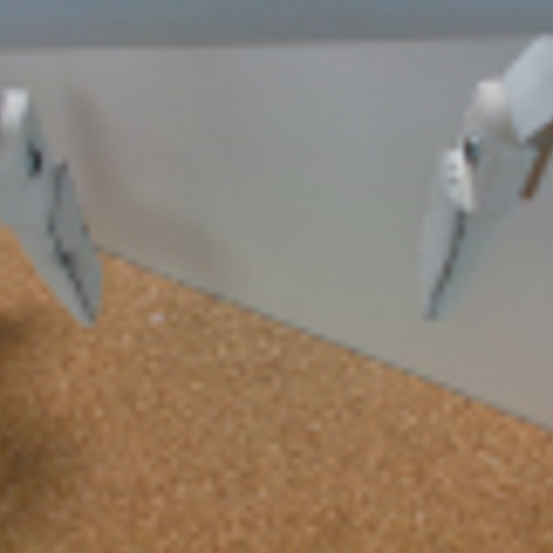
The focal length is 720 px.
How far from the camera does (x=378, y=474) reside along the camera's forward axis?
0.363m

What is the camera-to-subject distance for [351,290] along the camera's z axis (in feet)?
1.320

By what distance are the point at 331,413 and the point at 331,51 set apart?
0.189 m

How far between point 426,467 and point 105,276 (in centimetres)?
23.9

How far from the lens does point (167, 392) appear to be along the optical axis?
402 millimetres

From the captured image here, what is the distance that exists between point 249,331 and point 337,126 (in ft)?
0.480

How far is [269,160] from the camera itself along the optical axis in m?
0.383

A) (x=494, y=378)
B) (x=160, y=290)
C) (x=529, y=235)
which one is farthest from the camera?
(x=160, y=290)

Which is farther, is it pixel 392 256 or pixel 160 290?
pixel 160 290

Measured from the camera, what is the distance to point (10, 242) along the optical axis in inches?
19.57

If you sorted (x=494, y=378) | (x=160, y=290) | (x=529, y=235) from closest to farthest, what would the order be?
(x=529, y=235)
(x=494, y=378)
(x=160, y=290)

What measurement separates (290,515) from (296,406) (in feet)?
0.216

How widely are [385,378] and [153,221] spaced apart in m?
0.176

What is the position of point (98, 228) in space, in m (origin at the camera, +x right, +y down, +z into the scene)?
(-0.121, -0.033, 0.490)

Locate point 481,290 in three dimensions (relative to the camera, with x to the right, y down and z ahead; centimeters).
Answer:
(10.2, 0.7, 35.7)

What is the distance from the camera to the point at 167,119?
0.405m

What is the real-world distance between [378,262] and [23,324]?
22.0cm

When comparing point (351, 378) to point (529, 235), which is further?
point (351, 378)

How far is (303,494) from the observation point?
13.95 inches

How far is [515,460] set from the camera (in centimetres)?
36.9

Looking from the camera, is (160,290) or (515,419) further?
(160,290)

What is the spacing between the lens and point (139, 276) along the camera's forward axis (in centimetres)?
47.5

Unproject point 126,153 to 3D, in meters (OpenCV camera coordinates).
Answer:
(-0.091, -0.075, 0.437)
